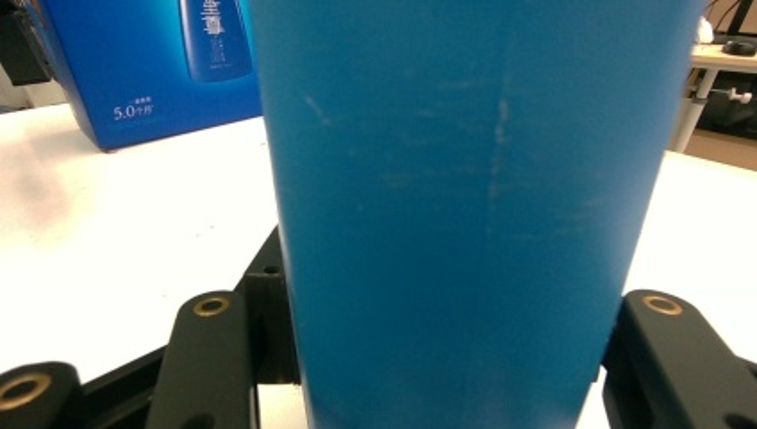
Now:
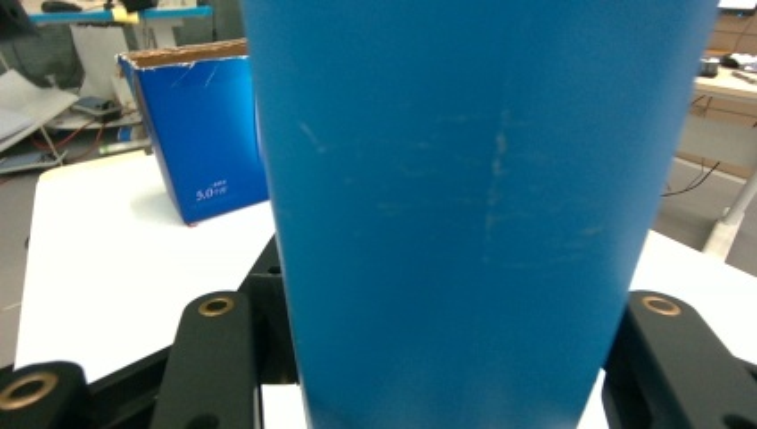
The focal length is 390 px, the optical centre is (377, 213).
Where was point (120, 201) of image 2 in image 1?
[16, 140]
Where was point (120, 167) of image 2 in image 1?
[19, 115]
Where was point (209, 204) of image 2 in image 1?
[131, 127]
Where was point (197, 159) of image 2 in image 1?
[111, 67]
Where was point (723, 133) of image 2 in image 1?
hidden
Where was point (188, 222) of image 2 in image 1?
[105, 149]
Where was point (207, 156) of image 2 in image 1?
[125, 64]
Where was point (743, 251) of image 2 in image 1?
hidden
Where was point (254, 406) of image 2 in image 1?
on the gripper
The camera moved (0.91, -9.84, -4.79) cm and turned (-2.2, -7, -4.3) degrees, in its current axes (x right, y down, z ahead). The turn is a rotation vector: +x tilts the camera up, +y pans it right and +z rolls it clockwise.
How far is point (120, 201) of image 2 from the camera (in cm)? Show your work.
In image 1: (16, 140)
Lens distortion: small
Without the rotation = (16, 140) rotated by (2.2, 7, 4.3) degrees = (99, 109)
Shift in y = 109 − 201 = -92 px
Pixels from centre = 109 − 213 = -104 px
Depth = (focal length × move down − pixels from centre × move ahead) ÷ shift = (390 × (-9.84) − (-104) × (-4.79)) ÷ (-92) = (-3837.6 − 498.16) ÷ (-92) = -4335.76 ÷ (-92) = 47.1 cm
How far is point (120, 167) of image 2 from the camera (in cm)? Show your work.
In image 1: (19, 115)
Lens distortion: small
Without the rotation = (19, 115) rotated by (2.2, 7, 4.3) degrees = (103, 86)
Shift in y = 86 − 167 = -81 px
Pixels from centre = 86 − 213 = -127 px
Depth = (focal length × move down − pixels from centre × move ahead) ÷ shift = (390 × (-9.84) − (-127) × (-4.79)) ÷ (-81) = (-3837.6 − 608.33) ÷ (-81) = -4445.93 ÷ (-81) = 54.9 cm
